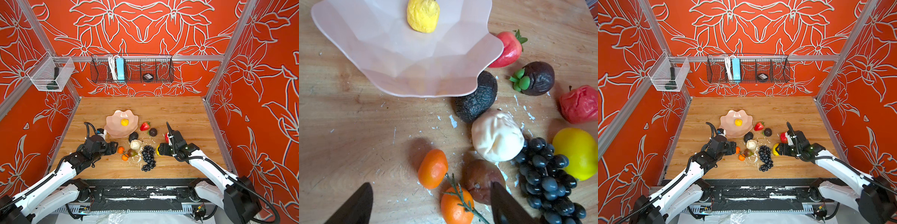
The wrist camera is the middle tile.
What's the planar correction from the current tool axis to the green sprig at 466,205? Use cm.
Answer: Approximately 4.2 centimeters right and 8.9 centimeters down.
In this image, how far are the gripper's fingertips from the brownish pear-like fruit at 480,179? Use cm.
Answer: 11.7 centimeters, roughly.
How far back from the lens is the green sprig at 466,205? Use cm.
Answer: It's roughly 17.5 centimeters from the lens.
how far to strafe and how far to raise or lower to aim at the pale pink fruit bowl at 374,42
Use cm.
Answer: Just 7.8 centimeters left and 6.2 centimeters up.
camera to the pale pink fruit bowl at 374,42 distance pls
Use cm.
Answer: It's roughly 21.8 centimeters from the lens.
